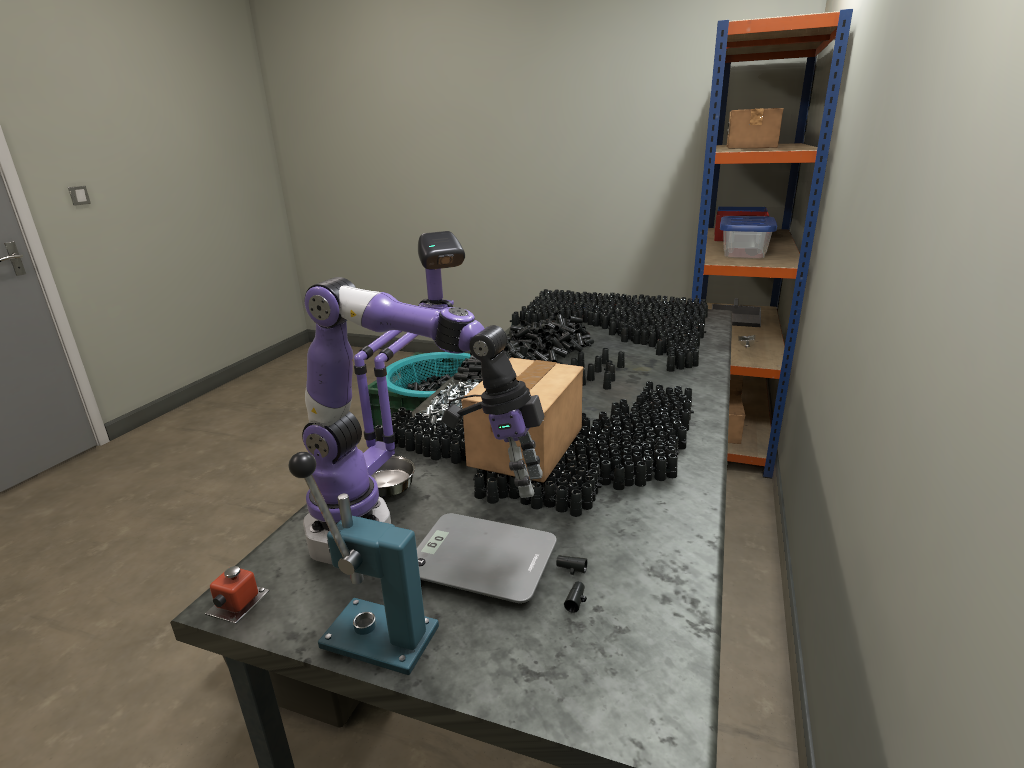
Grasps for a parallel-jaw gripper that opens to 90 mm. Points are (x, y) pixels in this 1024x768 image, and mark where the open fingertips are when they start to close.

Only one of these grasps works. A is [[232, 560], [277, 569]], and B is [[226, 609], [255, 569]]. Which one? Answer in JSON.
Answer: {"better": "B", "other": "misses"}

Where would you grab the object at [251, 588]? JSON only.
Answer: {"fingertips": [[203, 596], [259, 575]]}

